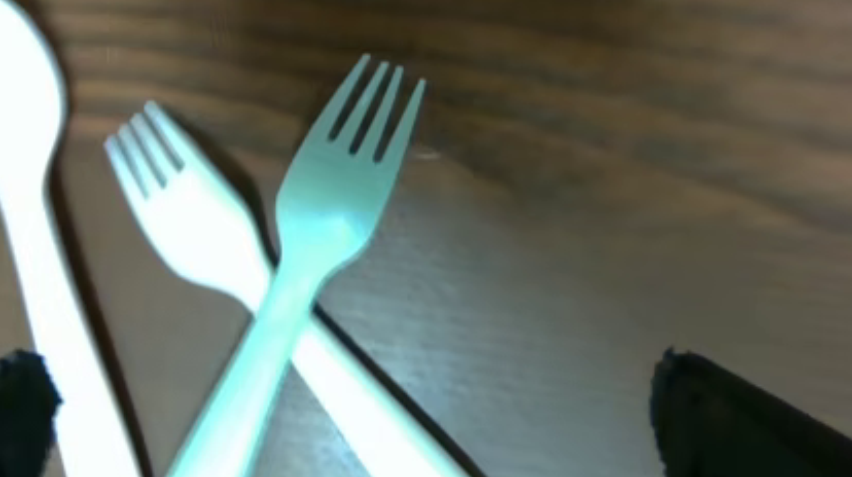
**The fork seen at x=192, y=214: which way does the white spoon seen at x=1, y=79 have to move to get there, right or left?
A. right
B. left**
A

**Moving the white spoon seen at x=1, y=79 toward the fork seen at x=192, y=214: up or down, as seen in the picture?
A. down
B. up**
A

